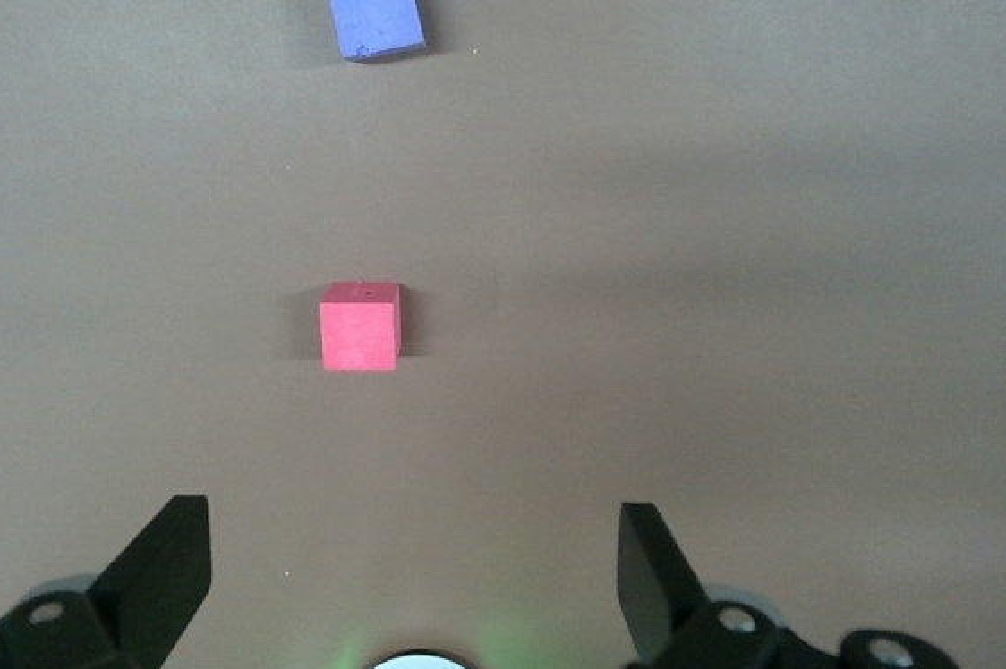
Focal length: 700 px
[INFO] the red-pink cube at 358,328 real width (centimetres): 7
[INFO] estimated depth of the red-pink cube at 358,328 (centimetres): 57
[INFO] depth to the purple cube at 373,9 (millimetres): 501
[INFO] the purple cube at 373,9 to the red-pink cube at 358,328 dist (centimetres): 24
